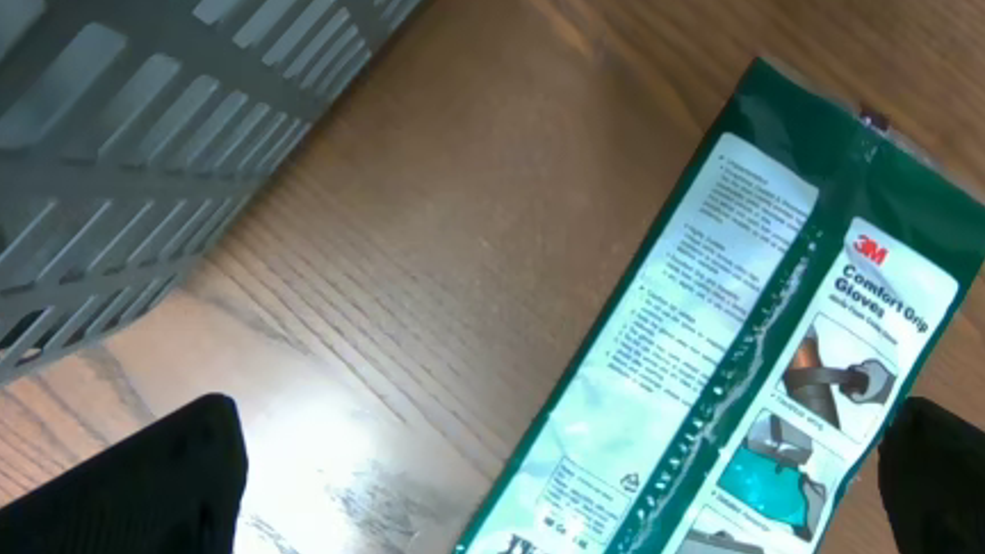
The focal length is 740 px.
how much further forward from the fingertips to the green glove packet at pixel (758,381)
Approximately 0.180 metres.
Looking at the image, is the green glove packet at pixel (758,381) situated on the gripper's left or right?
That's right.
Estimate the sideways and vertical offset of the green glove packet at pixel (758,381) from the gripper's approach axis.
Shift 0.087 metres right and 0.150 metres down.
